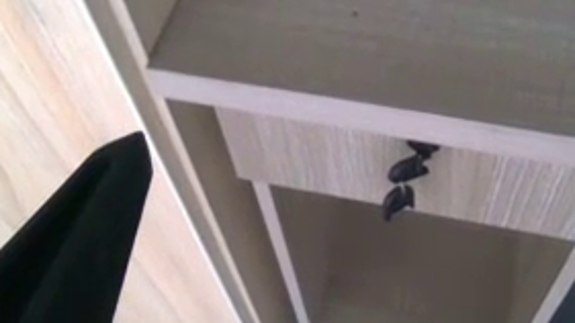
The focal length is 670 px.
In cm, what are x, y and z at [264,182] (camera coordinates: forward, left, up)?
(54.8, 1.7, -1.7)

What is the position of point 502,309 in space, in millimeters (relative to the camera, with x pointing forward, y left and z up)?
(927, -306, -210)

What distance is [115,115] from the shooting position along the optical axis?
464mm

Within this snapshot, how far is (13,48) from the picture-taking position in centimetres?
42.5

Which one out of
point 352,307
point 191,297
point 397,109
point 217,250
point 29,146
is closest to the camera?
point 397,109

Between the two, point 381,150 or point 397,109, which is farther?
point 381,150

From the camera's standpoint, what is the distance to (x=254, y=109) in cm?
43.1

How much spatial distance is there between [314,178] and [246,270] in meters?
0.25

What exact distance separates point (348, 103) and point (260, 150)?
0.388 feet

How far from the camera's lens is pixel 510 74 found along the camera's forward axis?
1.309 ft

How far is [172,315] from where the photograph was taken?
860 millimetres

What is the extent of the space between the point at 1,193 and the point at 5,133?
0.13 m

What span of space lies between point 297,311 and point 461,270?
0.26m

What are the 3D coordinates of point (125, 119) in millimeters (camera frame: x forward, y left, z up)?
(463, 108, 28)

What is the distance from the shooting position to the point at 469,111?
38.6cm

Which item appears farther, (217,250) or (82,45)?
(217,250)

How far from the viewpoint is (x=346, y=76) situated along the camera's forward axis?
1.343 ft

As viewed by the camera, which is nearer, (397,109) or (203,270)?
(397,109)

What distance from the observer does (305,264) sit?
812 mm

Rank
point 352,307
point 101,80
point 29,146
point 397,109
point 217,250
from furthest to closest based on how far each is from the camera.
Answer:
point 352,307, point 217,250, point 29,146, point 101,80, point 397,109

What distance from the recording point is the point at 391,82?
0.40 metres

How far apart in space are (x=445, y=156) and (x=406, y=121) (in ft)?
0.19

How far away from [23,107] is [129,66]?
10.7 cm
